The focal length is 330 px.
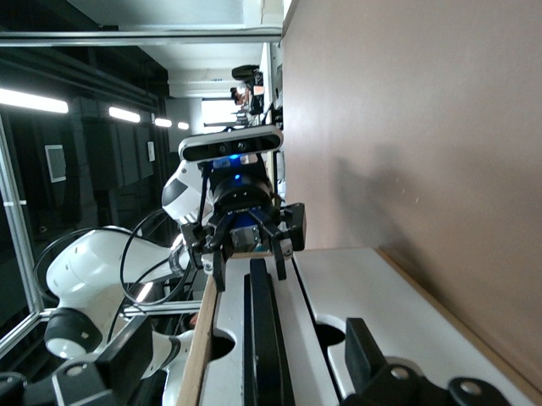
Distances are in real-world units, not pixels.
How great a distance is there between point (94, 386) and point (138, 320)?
4.2cm

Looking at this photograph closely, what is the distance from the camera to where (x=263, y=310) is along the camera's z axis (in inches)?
8.08

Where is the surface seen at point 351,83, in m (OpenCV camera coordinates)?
(0.117, -0.182, 0.491)

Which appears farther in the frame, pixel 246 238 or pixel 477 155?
pixel 246 238

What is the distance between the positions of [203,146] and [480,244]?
0.866 ft

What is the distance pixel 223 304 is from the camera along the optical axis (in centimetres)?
28.1

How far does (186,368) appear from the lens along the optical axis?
20.6 centimetres

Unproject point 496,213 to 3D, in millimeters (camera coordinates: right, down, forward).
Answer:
(147, 6, 213)

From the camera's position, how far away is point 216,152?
34.9 cm

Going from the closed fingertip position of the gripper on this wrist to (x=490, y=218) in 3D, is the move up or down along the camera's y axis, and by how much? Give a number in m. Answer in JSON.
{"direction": "up", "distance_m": 0.050}

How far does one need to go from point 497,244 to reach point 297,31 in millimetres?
900

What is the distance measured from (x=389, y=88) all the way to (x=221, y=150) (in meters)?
0.20

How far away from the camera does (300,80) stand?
92.7 centimetres

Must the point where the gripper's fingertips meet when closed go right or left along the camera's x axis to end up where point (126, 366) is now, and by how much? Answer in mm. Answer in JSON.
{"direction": "left", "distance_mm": 44}

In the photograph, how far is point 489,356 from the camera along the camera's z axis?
21.0cm

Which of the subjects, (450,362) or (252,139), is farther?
(252,139)

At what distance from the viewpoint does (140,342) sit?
0.445 feet

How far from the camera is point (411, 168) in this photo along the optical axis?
326 mm

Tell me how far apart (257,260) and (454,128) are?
0.19 meters

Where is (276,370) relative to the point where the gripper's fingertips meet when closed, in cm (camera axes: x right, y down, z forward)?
(1.2, 2.0, -0.8)

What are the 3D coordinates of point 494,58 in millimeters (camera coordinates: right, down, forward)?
(141, -93, 207)

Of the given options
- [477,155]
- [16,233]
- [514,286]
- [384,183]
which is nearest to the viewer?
[514,286]

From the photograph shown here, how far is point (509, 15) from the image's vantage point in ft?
0.64

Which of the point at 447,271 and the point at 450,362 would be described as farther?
the point at 447,271

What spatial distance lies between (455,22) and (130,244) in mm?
556

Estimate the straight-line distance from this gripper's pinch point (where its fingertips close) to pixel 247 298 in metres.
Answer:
0.11

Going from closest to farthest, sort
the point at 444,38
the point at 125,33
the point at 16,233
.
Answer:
the point at 444,38 < the point at 125,33 < the point at 16,233
